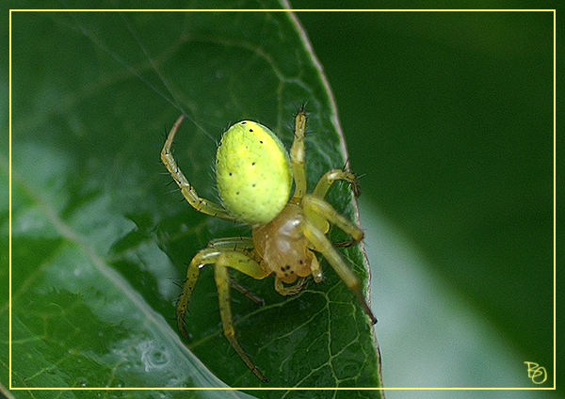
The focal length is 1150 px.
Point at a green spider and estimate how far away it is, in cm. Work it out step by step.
Pixel: (266, 216)
Edges: (251, 120), (265, 380)
Span in the image = sqrt((265 - 251)**2 + (380 - 120)**2) = 260 px
Physical span ~ 1.0 cm
Depth = focal length * physical span / span in the image = 1150 * 1.0 / 260 = 4.4 cm
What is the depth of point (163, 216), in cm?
4.6
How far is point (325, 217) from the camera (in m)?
0.046
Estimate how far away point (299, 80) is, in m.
0.045
